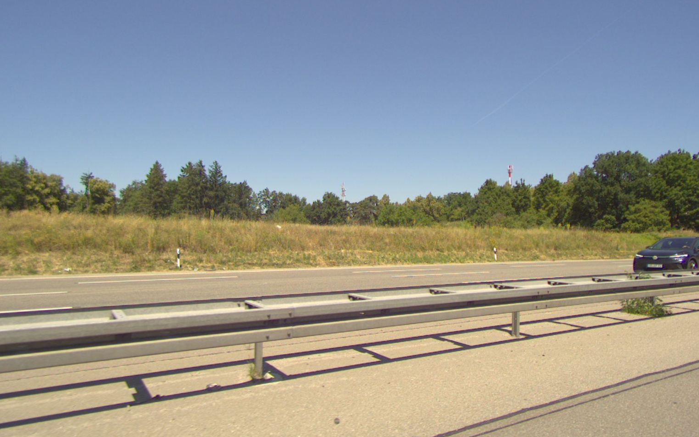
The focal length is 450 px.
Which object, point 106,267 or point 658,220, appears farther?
point 658,220

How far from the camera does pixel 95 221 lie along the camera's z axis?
23842 millimetres

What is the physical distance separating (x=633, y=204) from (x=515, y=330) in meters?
83.0

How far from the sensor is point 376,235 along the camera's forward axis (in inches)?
1319

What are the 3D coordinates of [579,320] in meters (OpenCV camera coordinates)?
(3.76, 1.61, 7.61)

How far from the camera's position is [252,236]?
90.7 ft

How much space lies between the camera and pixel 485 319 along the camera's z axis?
7.60 m

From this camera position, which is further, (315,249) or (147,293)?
(315,249)

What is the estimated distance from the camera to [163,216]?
26823 mm

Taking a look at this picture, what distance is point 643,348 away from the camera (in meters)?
5.96

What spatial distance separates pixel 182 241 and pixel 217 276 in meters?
9.31

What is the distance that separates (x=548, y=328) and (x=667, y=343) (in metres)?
1.43

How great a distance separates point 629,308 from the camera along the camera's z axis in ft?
29.4

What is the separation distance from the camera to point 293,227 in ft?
99.1

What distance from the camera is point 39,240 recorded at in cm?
2138

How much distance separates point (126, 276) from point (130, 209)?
33.5 ft

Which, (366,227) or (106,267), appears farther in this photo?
(366,227)

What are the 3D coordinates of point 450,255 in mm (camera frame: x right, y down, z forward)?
(7664, 2709, 34805)

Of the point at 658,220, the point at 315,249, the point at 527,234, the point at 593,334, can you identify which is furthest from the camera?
the point at 658,220

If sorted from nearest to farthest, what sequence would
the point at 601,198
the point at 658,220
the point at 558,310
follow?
1. the point at 558,310
2. the point at 658,220
3. the point at 601,198

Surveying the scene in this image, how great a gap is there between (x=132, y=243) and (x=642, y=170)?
84.2m

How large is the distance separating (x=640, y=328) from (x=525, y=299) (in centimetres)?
239

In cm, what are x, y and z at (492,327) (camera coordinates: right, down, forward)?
(216, 159, 695)
